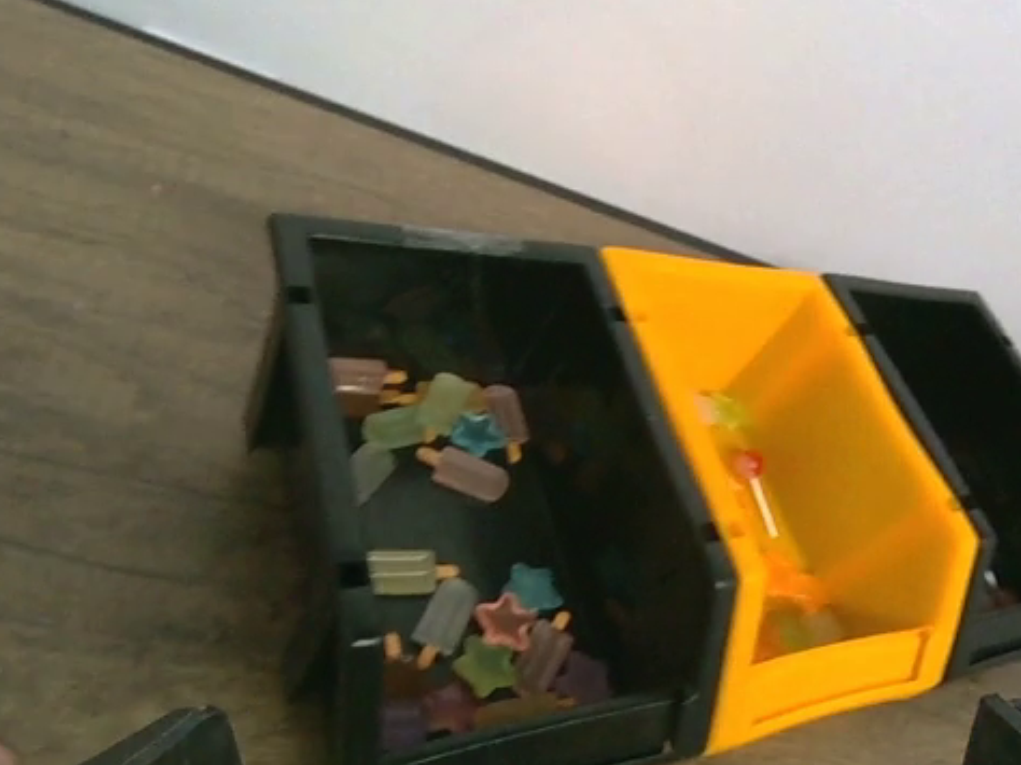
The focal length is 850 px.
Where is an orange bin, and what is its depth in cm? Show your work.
Position in the image: (851, 541)
Endpoints: (762, 267), (855, 705)
Apparent size = √((855 - 762)² + (705 - 267)²) = 448 px
Real size ≈ 18.3 cm
Distance = focal length × real size / apparent size = 850 × 18.3 / 448 = 34.7 cm
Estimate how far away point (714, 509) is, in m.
0.270
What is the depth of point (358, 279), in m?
0.282
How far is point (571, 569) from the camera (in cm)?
32.4
